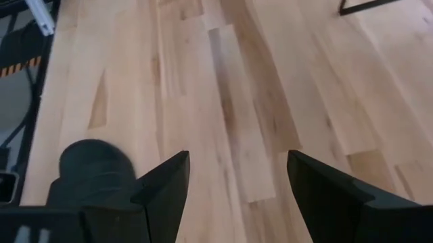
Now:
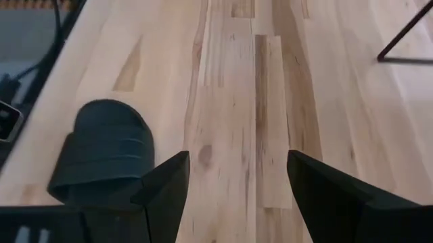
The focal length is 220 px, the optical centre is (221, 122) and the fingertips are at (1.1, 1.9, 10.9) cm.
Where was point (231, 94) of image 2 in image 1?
[195, 98]
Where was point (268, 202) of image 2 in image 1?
[251, 197]
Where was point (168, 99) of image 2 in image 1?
[138, 122]
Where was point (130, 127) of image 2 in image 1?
[105, 161]
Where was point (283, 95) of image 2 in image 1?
[246, 83]
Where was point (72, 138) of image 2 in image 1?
[57, 182]
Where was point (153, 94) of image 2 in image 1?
[124, 121]
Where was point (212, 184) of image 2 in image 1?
[194, 192]
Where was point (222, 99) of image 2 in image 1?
[187, 106]
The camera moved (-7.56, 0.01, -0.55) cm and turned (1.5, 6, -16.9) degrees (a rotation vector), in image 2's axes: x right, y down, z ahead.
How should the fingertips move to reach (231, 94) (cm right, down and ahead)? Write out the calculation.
Same point in image 1: (195, 98)
Lens distortion: small
With the camera's turn undone = (195, 98) rotated by (-1.5, -6, 16.9) degrees = (179, 93)
Parallax in x = 179 - 231 = -52 px
Pixels from centre = 179 - 221 = -42 px
Depth = (focal length · move right - pixels from centre · move ahead) / parallax = (220 · (-7.56) - (-42) · (-0.55)) / (-52) = (-1663.2 - 23.1) / (-52) = -1686.3 / (-52) = 32.4 cm
Right of the camera = (x - centre x) · depth / focal length = (231 - 221) · 32.4 / 220 = 1.5 cm
Down from the camera = (y - centre y) · depth / focal length = (94 - 122) · 32.4 / 220 = -4.1 cm
Offset = (right, down, depth) - fingertips = (1.5, -4.1, 32.4) - (1.1, 1.9, 10.9) = (0.4, -6.0, 21.5) cm
Between the fingers? no
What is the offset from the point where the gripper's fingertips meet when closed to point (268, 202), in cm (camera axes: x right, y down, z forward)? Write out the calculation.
Same point in image 1: (251, 197)
Lens distortion: small
With the camera's turn undone = (251, 197) rotated by (-1.5, -6, 16.9) degrees = (204, 205)
Parallax in x = 204 - 268 = -64 px
Pixels from centre = 204 - 221 = -17 px
Depth = (focal length · move right - pixels from centre · move ahead) / parallax = (220 · (-7.56) - (-17) · (-0.55)) / (-64) = (-1663.2 - 9.35) / (-64) = -1672.55 / (-64) = 26.1 cm
Right of the camera = (x - centre x) · depth / focal length = (268 - 221) · 26.1 / 220 = 5.6 cm
Down from the camera = (y - centre y) · depth / focal length = (202 - 122) · 26.1 / 220 = 9.5 cm
Offset = (right, down, depth) - fingertips = (5.6, 9.5, 26.1) - (1.1, 1.9, 10.9) = (4.5, 7.6, 15.2) cm
Between the fingers? no
